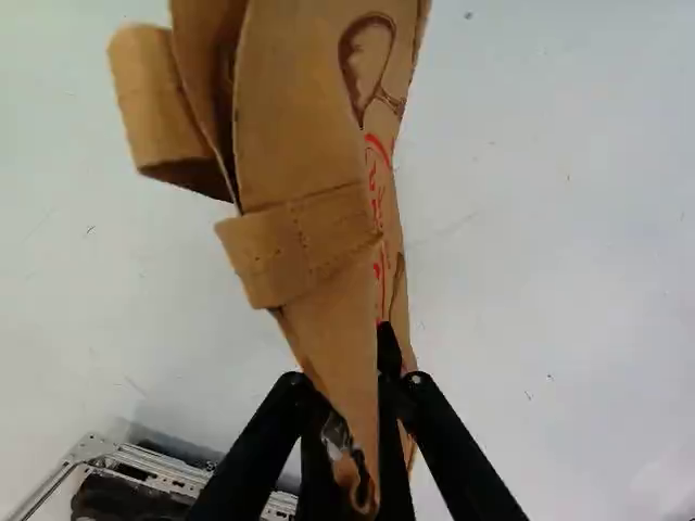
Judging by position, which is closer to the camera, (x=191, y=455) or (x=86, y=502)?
(x=86, y=502)

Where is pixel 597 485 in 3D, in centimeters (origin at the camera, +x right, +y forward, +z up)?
(62.4, 64.1, -55.4)

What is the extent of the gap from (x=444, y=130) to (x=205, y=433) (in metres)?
0.722

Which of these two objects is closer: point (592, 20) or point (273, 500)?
point (592, 20)

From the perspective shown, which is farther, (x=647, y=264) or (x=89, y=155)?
(x=647, y=264)

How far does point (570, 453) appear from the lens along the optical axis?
0.601 meters

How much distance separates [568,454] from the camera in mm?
602

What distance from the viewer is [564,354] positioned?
525 millimetres

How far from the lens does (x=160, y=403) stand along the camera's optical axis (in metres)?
0.509

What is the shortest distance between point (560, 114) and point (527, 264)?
244 mm

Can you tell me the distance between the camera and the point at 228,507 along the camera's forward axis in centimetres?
7.9

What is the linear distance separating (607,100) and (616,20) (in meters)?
0.115

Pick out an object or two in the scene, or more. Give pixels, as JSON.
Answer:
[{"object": "bag", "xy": [310, 130]}]

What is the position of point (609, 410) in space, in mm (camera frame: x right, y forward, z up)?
(577, 575, -318)

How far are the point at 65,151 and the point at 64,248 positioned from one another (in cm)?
15.3

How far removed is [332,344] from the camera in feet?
0.323

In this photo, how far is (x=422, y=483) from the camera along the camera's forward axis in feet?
1.954

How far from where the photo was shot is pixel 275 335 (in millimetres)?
479
